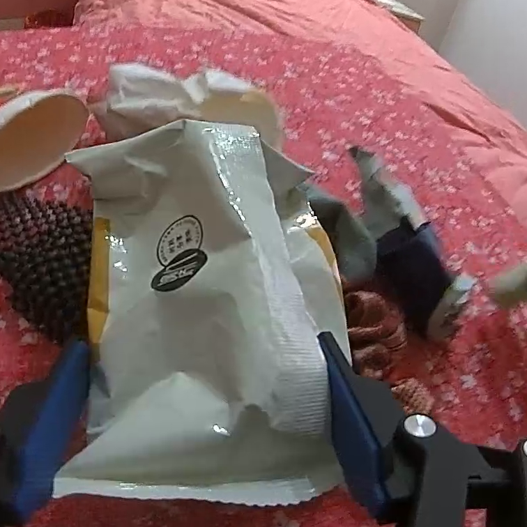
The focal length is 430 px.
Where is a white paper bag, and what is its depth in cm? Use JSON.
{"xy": [214, 286], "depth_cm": 11.1}
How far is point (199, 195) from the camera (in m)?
0.129
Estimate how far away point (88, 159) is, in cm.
14.7
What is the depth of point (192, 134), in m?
0.137
